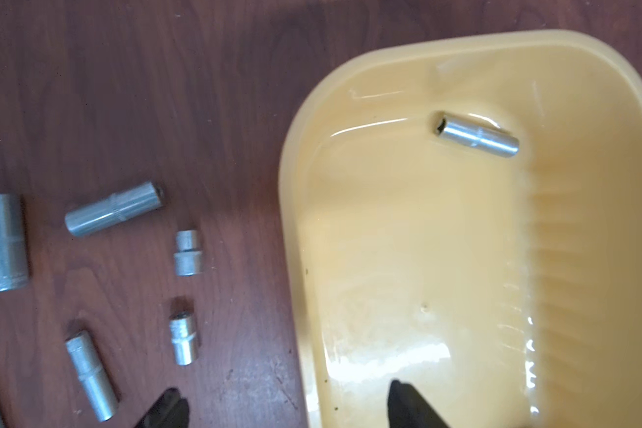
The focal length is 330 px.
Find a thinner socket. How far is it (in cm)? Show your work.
Pixel: (80, 348)
Edges: (75, 335), (110, 417)
Size in the image = √((110 − 75)² + (417 − 335)²) = 89 px
Real size ≈ 4.7 cm
Distance = focal length × real size ÷ size in the image = 330 × 4.7 ÷ 89 = 17.4 cm
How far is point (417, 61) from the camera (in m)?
0.130
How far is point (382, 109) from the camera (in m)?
0.188
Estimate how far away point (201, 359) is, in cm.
19.4
